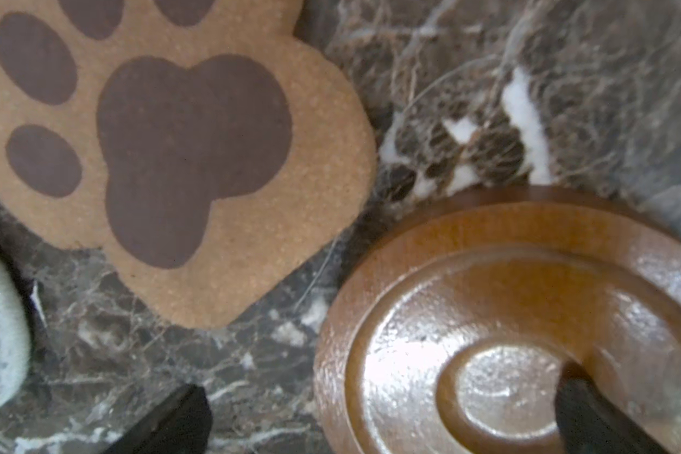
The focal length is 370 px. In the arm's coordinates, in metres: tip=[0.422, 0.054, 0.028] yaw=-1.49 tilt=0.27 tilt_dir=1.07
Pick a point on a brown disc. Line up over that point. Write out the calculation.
Brown disc: at (427, 322)
Where the gripper would land: (384, 386)
Offset right in the picture ≈ 0.011 m
Offset up in the picture ≈ 0.020 m
Picture right, in the arm's axes = (cos(yaw), sin(yaw)) = (cos(-1.49), sin(-1.49)) = (0.081, -0.997)
Picture up, in the arm's axes = (-sin(yaw), cos(yaw)) = (0.997, 0.081)
Move = offset right · picture right + offset up · picture up = 0.011 · (0.081, -0.997) + 0.020 · (0.997, 0.081) = (0.021, -0.009) m
Goal = tip + move = (0.422, 0.054) + (0.021, -0.009) = (0.443, 0.045) m
Distance to move = √(0.021² + (-0.009)²) = 0.023 m
Lined up to begin with (within 0.02 m)? 0.023 ≥ 0.02, so no
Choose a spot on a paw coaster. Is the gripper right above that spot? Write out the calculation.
Paw coaster: at (133, 96)
Where the gripper would land: (384, 386)
Offset right in the picture ≈ -0.065 m
Offset up in the picture ≈ 0.069 m
Picture right, in the arm's axes = (cos(yaw), sin(yaw)) = (cos(-1.49), sin(-1.49)) = (0.081, -0.997)
Picture up, in the arm's axes = (-sin(yaw), cos(yaw)) = (0.997, 0.081)
Move = offset right · picture right + offset up · picture up = -0.065 · (0.081, -0.997) + 0.069 · (0.997, 0.081) = (0.064, 0.070) m
Goal = tip + move = (0.422, 0.054) + (0.064, 0.070) = (0.486, 0.124) m
Distance to move = √(0.064² + 0.070²) = 0.095 m
Lined up (within 0.02 m)? 0.095 ≥ 0.02, so no
